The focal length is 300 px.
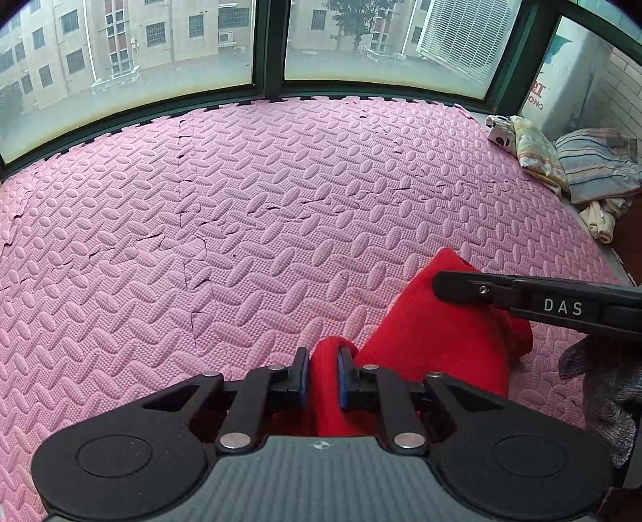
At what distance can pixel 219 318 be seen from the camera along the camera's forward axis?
0.219 meters

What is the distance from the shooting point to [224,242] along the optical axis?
0.850 feet

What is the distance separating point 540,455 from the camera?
1.74 inches

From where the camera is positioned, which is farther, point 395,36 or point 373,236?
point 395,36

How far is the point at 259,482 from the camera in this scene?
4.7 centimetres

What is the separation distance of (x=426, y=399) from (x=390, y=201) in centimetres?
26.6

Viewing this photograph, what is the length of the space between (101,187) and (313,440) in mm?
385

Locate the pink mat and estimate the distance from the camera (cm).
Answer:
(241, 209), 28.3 cm

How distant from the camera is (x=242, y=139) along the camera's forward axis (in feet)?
1.164

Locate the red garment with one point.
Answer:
(433, 333)

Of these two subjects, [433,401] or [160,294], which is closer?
[433,401]

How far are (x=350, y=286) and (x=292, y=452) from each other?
198 mm

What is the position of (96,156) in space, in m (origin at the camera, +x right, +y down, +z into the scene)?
(-0.335, -0.187, 0.316)

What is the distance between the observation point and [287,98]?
1.482 feet

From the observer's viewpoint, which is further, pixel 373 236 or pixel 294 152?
pixel 294 152

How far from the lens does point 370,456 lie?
55 mm

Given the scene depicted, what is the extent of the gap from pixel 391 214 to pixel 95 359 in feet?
1.029

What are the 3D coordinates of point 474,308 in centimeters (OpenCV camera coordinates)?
(9.5, 1.6, 17.0)

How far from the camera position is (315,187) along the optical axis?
1.033 ft
